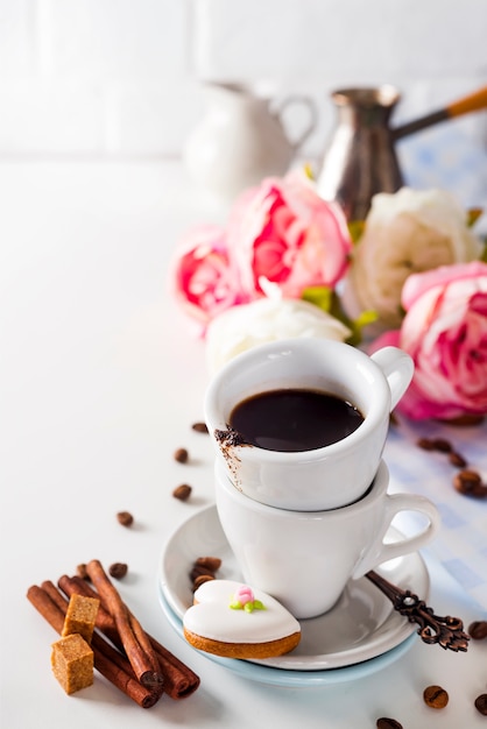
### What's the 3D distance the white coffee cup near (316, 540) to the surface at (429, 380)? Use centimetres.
20.5 cm

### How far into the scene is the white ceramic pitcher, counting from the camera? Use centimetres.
Around 117.3 cm.

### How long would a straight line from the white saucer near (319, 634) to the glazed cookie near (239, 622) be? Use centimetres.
It's about 4.9 cm.

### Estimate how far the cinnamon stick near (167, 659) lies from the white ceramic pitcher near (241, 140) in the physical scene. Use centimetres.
The distance is about 62.0 cm.

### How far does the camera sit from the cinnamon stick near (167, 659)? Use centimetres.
That's 63.0 cm.

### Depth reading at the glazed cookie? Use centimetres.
Around 61.5 cm.

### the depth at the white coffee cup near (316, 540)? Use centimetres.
Estimated at 62.6 cm.

